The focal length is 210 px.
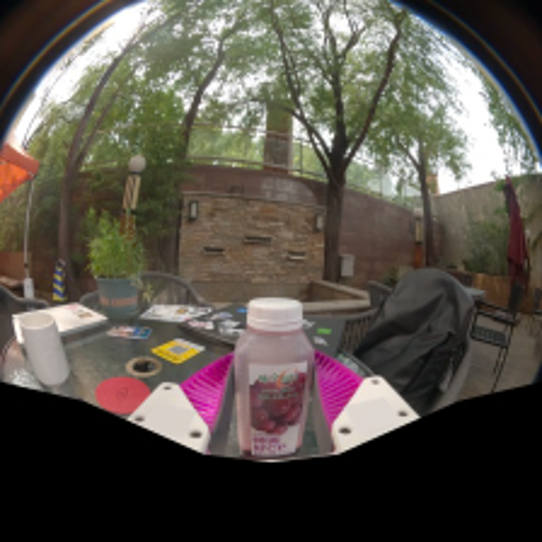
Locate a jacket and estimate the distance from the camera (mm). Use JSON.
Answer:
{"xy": [424, 327], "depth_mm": 393}

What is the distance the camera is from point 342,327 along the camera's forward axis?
491 millimetres

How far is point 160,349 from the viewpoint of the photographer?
0.342 m

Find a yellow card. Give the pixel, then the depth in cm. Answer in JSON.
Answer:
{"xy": [177, 352], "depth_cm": 34.5}

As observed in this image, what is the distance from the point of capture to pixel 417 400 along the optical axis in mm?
305

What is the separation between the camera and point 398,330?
17.90 inches

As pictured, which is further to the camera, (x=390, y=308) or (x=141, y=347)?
(x=390, y=308)

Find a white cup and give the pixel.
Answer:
(44, 347)

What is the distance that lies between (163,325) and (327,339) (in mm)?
390

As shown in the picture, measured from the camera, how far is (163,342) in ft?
1.229

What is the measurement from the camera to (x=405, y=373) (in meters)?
0.348

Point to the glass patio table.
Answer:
[110, 364]

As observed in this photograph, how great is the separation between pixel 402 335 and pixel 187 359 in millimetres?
495

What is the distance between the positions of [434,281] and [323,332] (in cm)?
32.4

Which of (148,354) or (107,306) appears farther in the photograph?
(107,306)

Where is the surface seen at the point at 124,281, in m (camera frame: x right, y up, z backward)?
(-0.388, -0.032, -0.455)

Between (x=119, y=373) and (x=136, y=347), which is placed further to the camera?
(x=136, y=347)

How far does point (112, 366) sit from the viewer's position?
0.777 feet

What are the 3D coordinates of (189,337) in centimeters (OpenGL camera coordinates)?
(-18.0, -14.7, -42.0)

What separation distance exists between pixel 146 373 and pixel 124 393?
0.212ft

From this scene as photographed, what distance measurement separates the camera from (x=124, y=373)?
9.08 inches

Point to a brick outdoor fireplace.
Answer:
[243, 238]

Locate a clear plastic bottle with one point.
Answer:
(274, 364)
